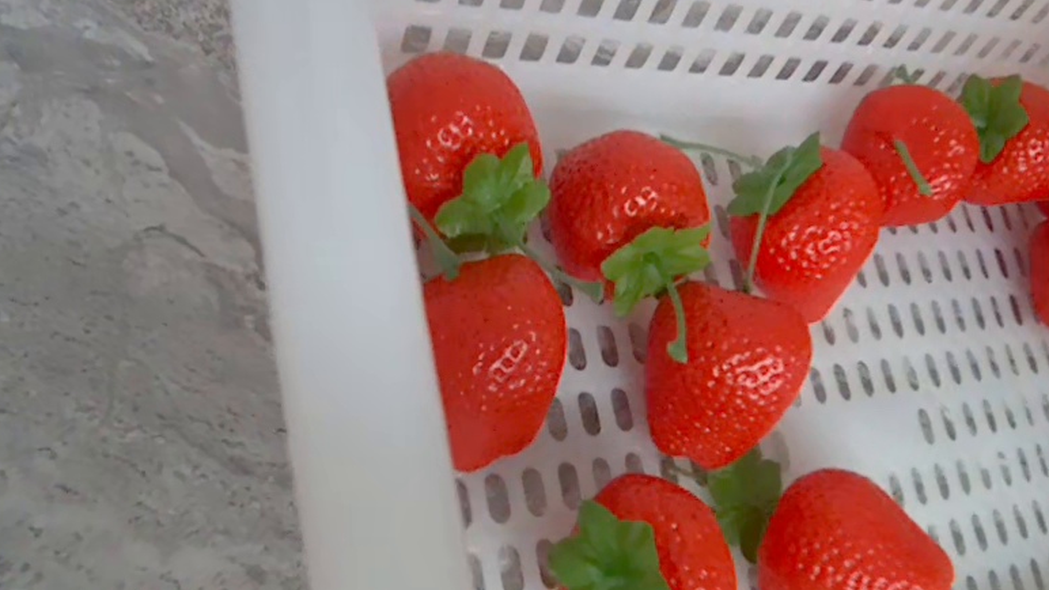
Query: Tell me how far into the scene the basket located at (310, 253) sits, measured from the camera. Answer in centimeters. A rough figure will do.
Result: I'd estimate 10 cm.
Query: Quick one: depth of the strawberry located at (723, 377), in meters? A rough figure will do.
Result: Approximately 0.20 m.
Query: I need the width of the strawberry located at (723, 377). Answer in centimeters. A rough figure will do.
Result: 4 cm
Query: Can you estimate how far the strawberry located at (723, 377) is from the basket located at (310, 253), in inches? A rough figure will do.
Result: It comes to 5 in.
